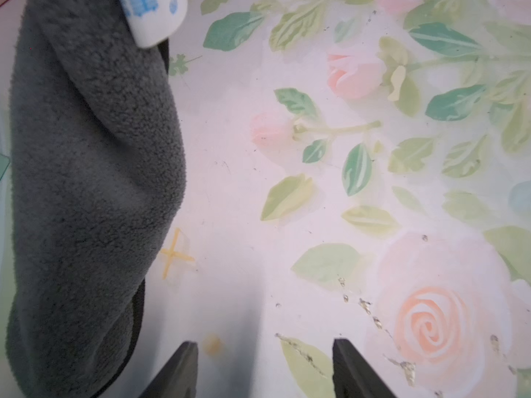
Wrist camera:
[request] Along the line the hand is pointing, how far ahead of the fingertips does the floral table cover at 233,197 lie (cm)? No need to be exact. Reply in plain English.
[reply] Something like 10 centimeters.
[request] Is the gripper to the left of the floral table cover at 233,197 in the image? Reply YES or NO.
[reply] NO
